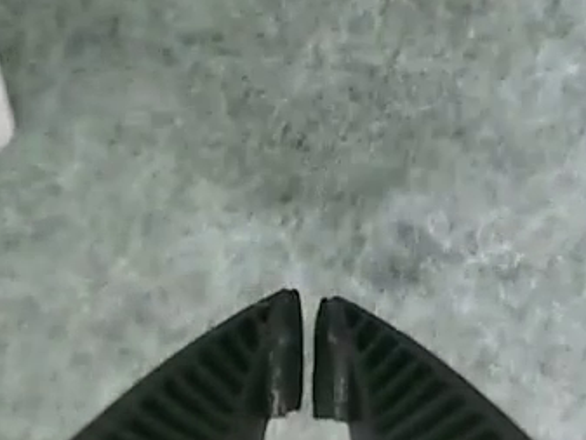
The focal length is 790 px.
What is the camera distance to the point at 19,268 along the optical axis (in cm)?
15.8

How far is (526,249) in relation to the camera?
0.523 ft

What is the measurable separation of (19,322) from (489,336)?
0.314 ft

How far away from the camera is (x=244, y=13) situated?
0.466ft

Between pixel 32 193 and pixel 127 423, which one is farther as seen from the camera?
pixel 32 193

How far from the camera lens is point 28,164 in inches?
5.93

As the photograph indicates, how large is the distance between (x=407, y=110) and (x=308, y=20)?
0.03 meters

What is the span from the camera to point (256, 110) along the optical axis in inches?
5.84

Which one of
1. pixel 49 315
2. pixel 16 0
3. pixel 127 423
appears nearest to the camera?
pixel 127 423

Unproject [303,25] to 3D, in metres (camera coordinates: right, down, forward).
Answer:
(0.002, -0.036, 0.143)

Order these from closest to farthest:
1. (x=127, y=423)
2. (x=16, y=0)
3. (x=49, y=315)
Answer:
(x=127, y=423), (x=16, y=0), (x=49, y=315)

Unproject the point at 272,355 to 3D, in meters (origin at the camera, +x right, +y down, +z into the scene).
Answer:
(-0.003, 0.020, 0.117)

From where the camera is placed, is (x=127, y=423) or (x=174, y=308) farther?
(x=174, y=308)

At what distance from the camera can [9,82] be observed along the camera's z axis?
0.476ft

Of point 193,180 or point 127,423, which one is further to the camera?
point 193,180

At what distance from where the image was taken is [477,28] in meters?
0.14

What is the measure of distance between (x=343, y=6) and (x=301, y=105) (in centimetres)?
2.0

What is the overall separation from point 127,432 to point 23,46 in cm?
7.8

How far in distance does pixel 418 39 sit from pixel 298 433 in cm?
8.6

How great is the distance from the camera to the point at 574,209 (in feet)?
0.51

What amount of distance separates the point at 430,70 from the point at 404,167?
2.0 centimetres

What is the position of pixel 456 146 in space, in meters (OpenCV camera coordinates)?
(0.032, -0.014, 0.152)

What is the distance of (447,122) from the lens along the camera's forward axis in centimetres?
15.0
